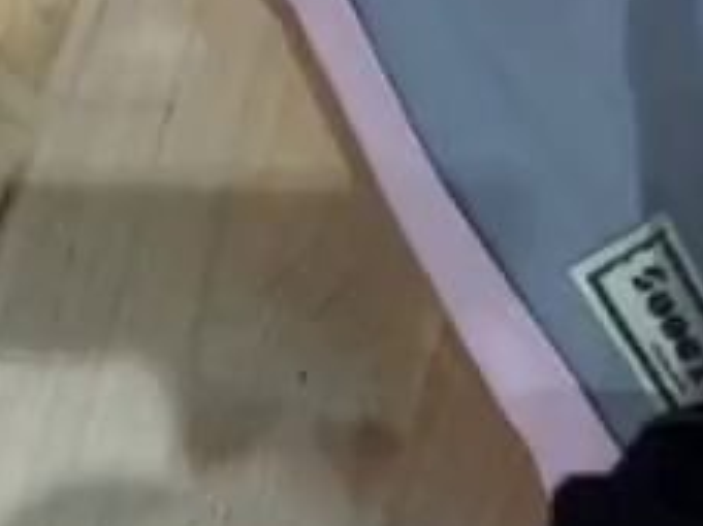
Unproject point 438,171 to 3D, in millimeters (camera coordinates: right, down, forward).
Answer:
(16, -17, 210)

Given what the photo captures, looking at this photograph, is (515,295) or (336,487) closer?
(515,295)

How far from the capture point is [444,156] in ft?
0.691

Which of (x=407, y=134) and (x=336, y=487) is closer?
(x=407, y=134)

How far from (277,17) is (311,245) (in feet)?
0.160

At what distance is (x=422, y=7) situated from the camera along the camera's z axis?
203mm

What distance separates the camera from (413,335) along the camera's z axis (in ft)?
0.801

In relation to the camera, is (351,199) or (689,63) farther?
(351,199)

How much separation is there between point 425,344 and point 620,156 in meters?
0.073

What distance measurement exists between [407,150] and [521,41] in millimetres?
36

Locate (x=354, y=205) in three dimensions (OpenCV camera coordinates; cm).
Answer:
(0.1, -1.2, 24.5)

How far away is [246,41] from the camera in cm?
24.5

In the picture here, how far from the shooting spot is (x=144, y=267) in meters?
0.235

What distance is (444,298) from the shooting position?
226mm

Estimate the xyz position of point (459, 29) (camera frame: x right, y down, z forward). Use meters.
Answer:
(0.019, -0.041, 0.200)

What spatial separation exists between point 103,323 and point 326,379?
1.79 inches

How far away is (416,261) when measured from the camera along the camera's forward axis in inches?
9.70

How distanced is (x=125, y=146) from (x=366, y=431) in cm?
7.6

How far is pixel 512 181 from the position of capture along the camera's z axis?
0.201 meters

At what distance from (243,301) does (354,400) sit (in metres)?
0.031

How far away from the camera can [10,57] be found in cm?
23.5

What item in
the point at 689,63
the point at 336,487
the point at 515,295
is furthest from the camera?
the point at 336,487

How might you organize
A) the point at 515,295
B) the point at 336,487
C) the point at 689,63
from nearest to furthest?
the point at 689,63
the point at 515,295
the point at 336,487
